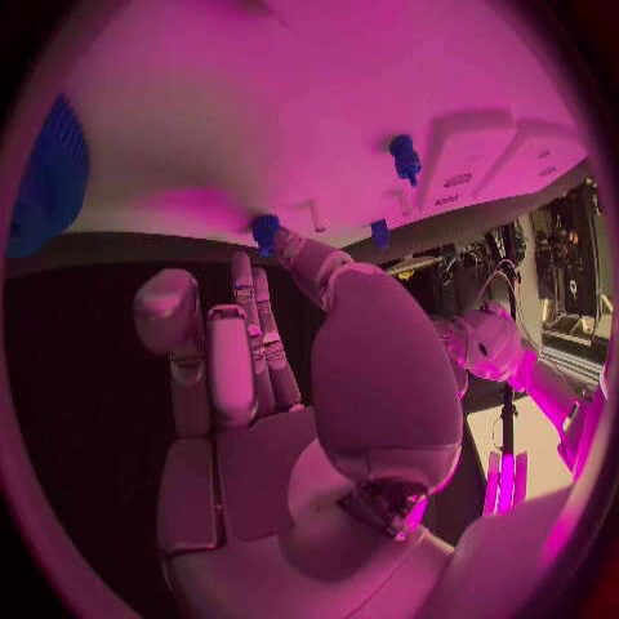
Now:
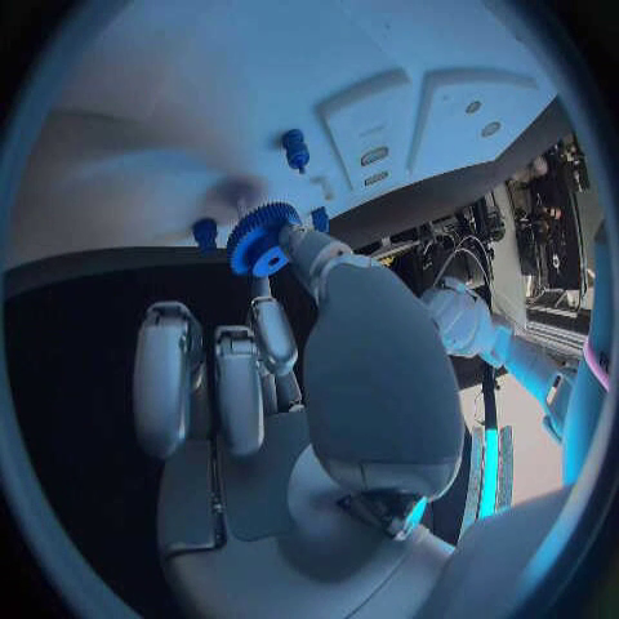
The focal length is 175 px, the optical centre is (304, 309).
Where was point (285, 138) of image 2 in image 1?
[397, 144]
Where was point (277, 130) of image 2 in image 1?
[395, 131]
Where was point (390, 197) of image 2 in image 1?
[442, 217]
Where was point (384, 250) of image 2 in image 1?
[404, 265]
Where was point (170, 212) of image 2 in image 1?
[231, 199]
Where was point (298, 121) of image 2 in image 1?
[413, 129]
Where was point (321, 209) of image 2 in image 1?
[382, 222]
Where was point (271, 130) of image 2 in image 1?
[390, 128]
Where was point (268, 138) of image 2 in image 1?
[382, 136]
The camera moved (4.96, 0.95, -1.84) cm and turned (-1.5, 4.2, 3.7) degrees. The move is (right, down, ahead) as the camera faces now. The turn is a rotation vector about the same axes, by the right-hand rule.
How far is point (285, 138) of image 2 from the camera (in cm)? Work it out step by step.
Match in image 1: (397, 144)
Lens distortion: too large to triangulate
Estimated depth ≈ 8.6 cm
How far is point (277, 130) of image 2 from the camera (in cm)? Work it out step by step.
Match in image 1: (395, 131)
Lens distortion: too large to triangulate
Estimated depth ≈ 8.0 cm
